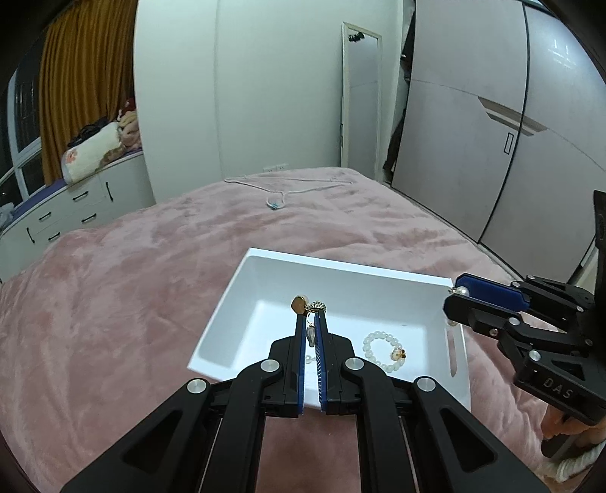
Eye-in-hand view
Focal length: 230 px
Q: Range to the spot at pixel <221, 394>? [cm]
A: It's about 6.9 centimetres away.
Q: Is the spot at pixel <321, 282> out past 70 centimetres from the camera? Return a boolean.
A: false
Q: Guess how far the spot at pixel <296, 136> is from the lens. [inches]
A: The spot at pixel <296, 136> sits about 49.6 inches away.
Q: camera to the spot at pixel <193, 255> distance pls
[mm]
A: That's 428 millimetres.
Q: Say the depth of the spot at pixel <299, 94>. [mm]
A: The depth is 1090 millimetres.
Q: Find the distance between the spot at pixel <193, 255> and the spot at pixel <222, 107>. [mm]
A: Approximately 915 millimetres.
